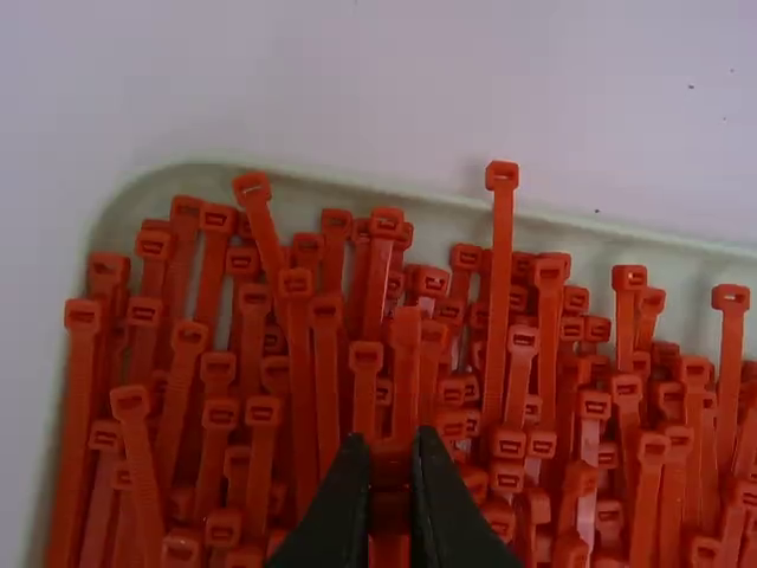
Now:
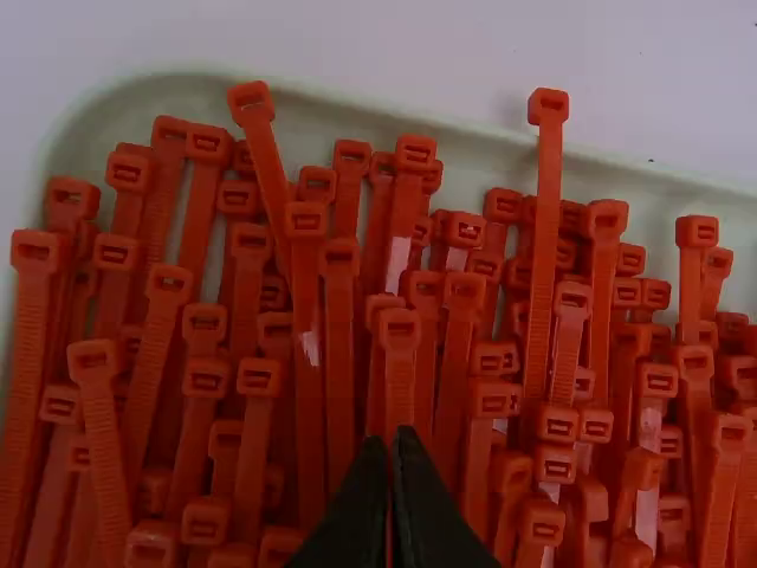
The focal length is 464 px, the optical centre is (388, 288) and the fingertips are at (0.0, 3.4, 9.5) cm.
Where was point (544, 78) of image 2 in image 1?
[502, 144]
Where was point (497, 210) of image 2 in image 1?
[460, 262]
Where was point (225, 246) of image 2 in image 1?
[233, 302]
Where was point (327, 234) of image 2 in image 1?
[315, 291]
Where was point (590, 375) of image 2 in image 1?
[538, 402]
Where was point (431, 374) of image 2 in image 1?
[403, 405]
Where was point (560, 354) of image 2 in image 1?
[512, 385]
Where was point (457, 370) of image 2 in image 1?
[425, 401]
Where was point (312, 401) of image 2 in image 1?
[307, 430]
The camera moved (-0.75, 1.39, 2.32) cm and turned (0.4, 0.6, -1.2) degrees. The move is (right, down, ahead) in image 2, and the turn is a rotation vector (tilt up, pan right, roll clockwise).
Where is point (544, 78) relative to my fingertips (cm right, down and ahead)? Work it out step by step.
Match in image 1: (502, 144)
Lens distortion: small
Corrected for the turn = (502, 144) rotated by (-0.4, -0.6, 1.2) degrees = (500, 150)
Parallax in y = 150 - 78 = 72 px
Pixels from centre = 150 - 288 = -138 px
Depth = (focal length * move down - pixels from centre * move ahead) / parallax = (464 * 1.39 - (-138) * 2.32) / 72 = (644.96 - (-320.16)) / 72 = 965.12 / 72 = 13.4 cm
Right of the camera = (x - centre x) * depth / focal length = (544 - 388) * 13.4 / 464 = 4.5 cm
Down from the camera = (y - centre y) * depth / focal length = (78 - 288) * 13.4 / 464 = -6.1 cm
From the fingertips = (right, down, depth) - fingertips = (4.5, -6.1, 13.4) - (0.0, 3.4, 9.5) = (4.5, -9.5, 3.9) cm
Between the fingers? no
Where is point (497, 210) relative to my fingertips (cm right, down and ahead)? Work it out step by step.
Match in image 1: (460, 262)
Lens distortion: small
Corrected for the turn = (460, 262) rotated by (-0.4, -0.6, 1.2) degrees = (456, 267)
Parallax in y = 267 - 210 = 57 px
Pixels from centre = 267 - 288 = -21 px
Depth = (focal length * move down - pixels from centre * move ahead) / parallax = (464 * 1.39 - (-21) * 2.32) / 57 = (644.96 - (-48.72)) / 57 = 693.68 / 57 = 12.2 cm
Right of the camera = (x - centre x) * depth / focal length = (497 - 388) * 12.2 / 464 = 2.9 cm
Down from the camera = (y - centre y) * depth / focal length = (210 - 288) * 12.2 / 464 = -2.1 cm
From the fingertips = (right, down, depth) - fingertips = (2.9, -2.1, 12.2) - (0.0, 3.4, 9.5) = (2.9, -5.5, 2.7) cm
Between the fingers? no
